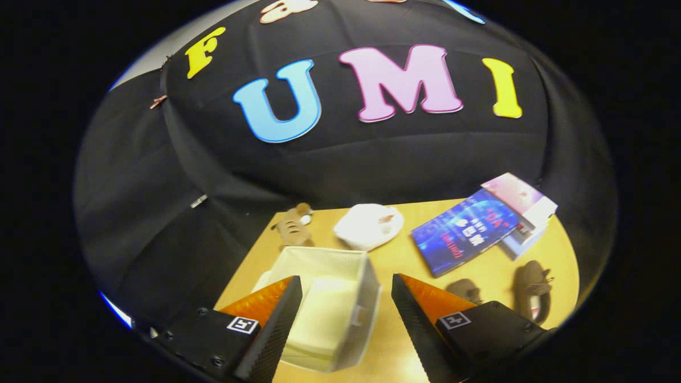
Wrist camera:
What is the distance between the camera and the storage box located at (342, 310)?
Depth: 34.7 centimetres.

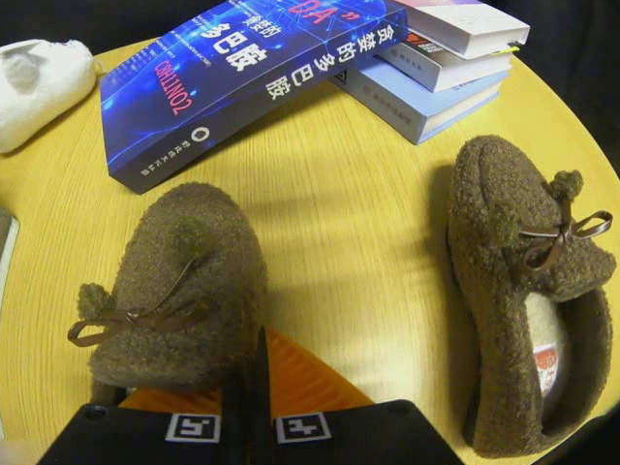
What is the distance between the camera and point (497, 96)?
Depth: 28.6 centimetres.

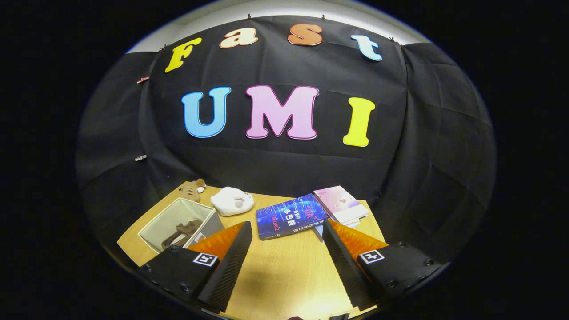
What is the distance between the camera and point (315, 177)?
Depth: 82.8 centimetres.

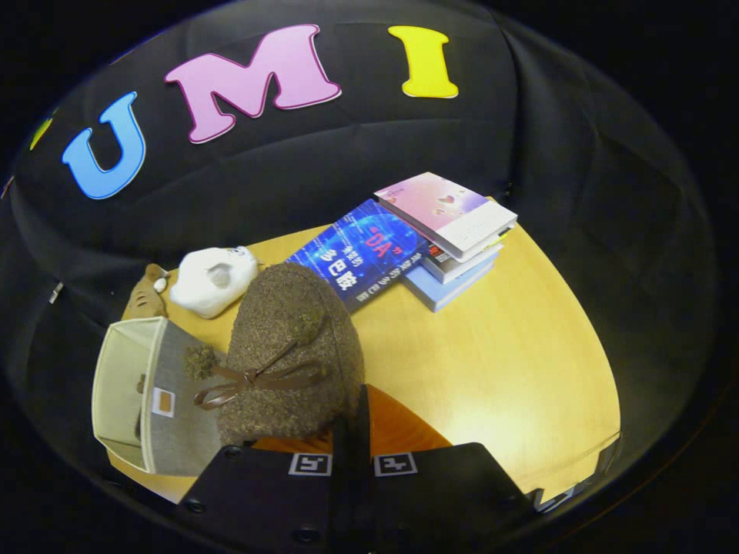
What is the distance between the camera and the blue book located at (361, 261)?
Depth: 39.1 centimetres.

